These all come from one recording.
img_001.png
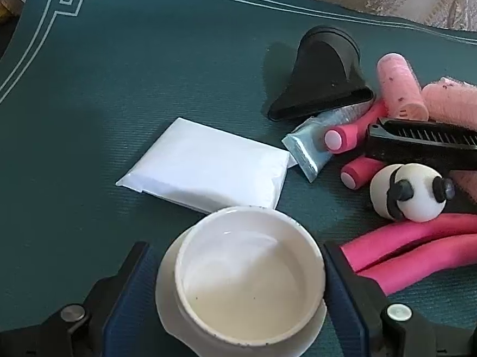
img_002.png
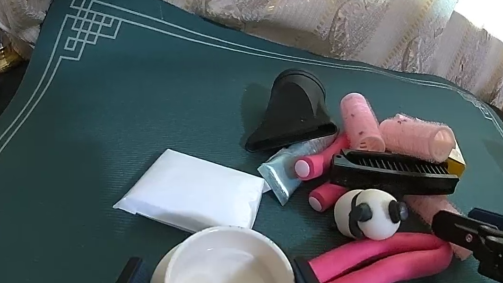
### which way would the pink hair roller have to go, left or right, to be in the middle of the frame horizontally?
left

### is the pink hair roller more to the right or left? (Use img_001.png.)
right

